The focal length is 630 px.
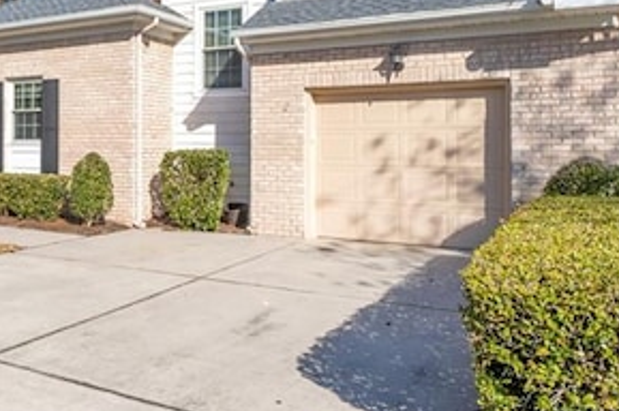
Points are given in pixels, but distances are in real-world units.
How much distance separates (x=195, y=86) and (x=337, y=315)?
22.1 ft

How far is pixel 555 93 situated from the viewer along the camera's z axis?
8.56m

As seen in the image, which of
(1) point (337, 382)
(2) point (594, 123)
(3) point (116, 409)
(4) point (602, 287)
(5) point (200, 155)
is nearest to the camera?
(4) point (602, 287)

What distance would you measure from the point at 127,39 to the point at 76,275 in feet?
16.6

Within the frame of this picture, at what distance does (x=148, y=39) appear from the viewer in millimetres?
10633

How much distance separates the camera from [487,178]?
9102 mm

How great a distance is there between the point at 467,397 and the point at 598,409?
1.32 metres

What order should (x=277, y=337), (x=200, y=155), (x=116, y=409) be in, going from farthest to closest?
1. (x=200, y=155)
2. (x=277, y=337)
3. (x=116, y=409)

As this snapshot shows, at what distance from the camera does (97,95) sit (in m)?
10.6

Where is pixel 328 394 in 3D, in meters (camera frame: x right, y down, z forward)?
(0.08, 1.14, 4.05)

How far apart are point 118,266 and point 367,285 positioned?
9.36ft

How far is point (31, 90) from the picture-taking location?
37.4ft

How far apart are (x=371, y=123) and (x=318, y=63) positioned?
1.18 metres

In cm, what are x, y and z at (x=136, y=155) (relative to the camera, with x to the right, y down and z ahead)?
(-297, -86, 1046)

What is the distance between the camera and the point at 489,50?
28.7ft

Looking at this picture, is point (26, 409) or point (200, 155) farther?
point (200, 155)

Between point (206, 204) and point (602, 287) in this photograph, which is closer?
point (602, 287)

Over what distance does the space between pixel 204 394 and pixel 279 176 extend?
620cm

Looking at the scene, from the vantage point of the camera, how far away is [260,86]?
9.90 metres

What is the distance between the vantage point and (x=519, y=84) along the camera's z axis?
28.4 feet

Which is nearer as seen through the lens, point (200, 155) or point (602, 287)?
point (602, 287)

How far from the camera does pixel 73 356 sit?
171 inches

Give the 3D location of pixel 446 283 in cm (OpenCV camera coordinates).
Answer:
(136, 79, 721)
